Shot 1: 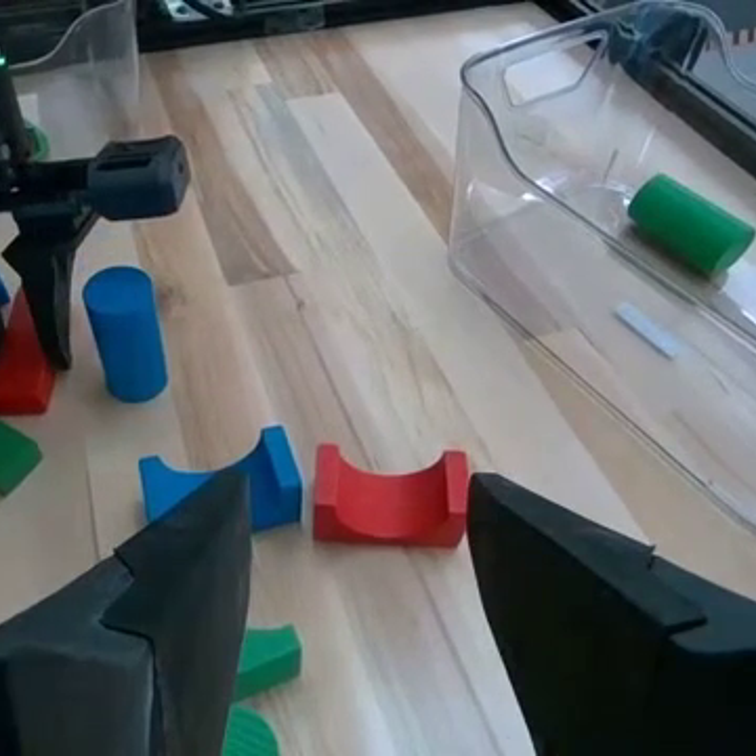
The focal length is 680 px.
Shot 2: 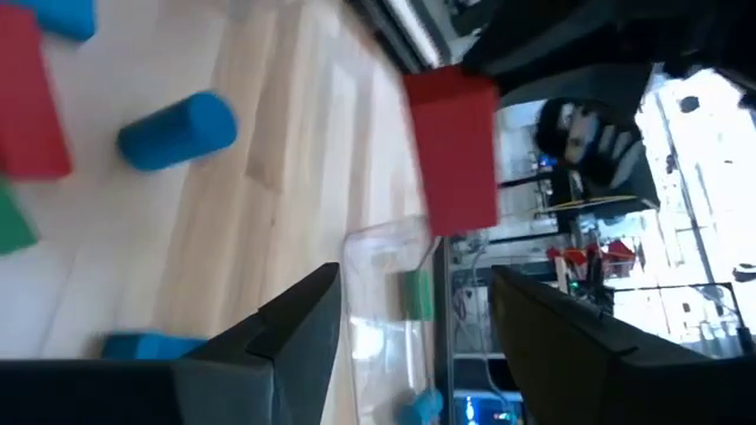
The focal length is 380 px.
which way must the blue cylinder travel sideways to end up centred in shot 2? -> right
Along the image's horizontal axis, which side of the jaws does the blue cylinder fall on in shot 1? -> left
